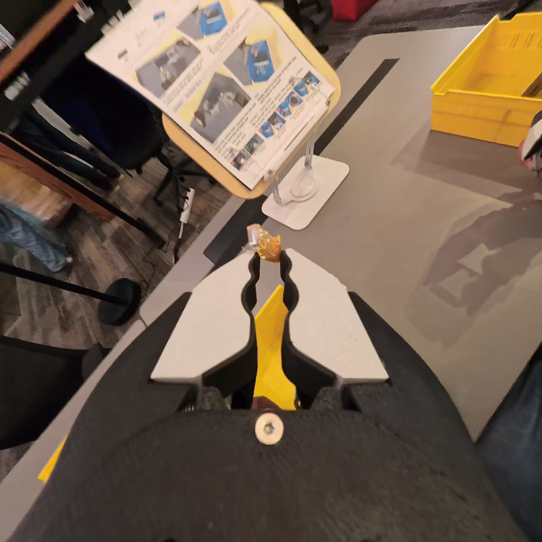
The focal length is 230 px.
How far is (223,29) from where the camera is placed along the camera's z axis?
434 millimetres

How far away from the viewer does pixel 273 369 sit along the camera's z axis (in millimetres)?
478

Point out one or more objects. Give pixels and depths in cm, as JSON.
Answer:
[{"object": "tilted document stand", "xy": [223, 88], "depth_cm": 43.8}, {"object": "grey table", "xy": [410, 234], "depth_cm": 47.3}]

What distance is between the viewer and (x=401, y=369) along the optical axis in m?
0.07

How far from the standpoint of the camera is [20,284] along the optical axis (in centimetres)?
275.9

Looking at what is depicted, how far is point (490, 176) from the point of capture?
0.46 m

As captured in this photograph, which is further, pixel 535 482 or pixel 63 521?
pixel 535 482

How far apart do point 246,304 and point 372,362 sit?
49mm

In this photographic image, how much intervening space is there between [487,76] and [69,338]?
285.9 cm

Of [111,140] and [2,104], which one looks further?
[111,140]

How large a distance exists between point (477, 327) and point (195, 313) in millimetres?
472

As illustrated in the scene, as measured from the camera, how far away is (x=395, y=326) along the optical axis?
41.9cm

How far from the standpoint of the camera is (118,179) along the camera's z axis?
9.219ft

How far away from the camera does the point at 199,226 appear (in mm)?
1842

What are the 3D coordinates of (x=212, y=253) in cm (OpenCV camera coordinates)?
(-17.7, -5.3, 68.6)

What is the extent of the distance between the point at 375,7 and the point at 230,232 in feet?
9.37

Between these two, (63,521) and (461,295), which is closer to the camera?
(63,521)

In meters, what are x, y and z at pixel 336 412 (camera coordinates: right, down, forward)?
(0.015, 0.032, 0.052)
